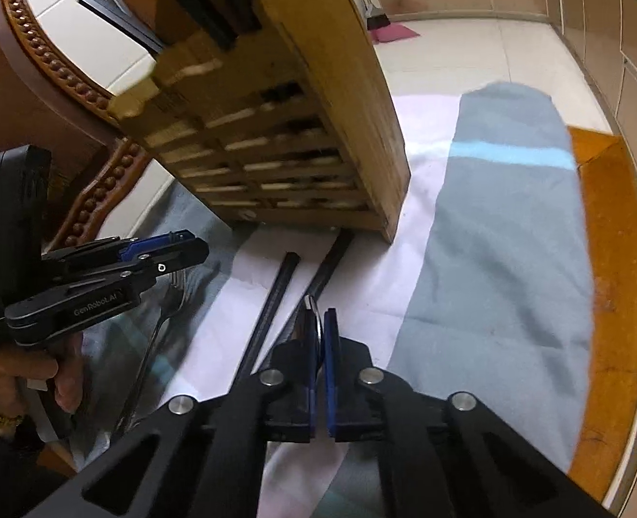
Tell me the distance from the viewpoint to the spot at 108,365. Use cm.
21.2 cm

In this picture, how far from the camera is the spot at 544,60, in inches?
30.7 in

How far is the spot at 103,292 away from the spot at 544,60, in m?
1.539 m

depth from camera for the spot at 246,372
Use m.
0.152 m

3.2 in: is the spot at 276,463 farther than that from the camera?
yes

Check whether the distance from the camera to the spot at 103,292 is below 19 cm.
yes

